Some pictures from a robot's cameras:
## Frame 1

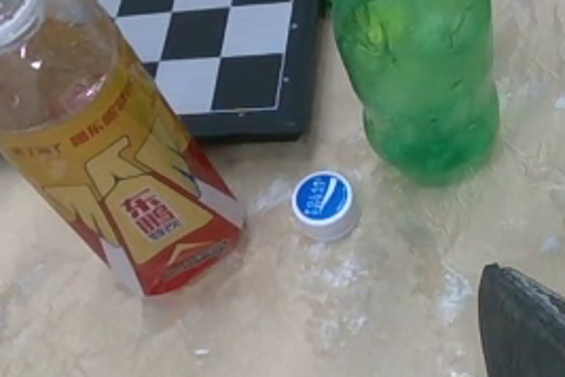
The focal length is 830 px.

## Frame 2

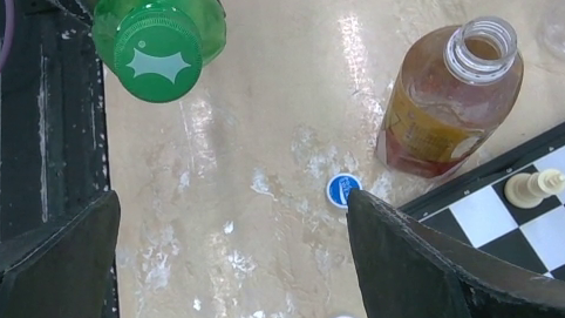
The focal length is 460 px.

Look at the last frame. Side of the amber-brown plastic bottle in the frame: right.
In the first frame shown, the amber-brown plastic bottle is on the left.
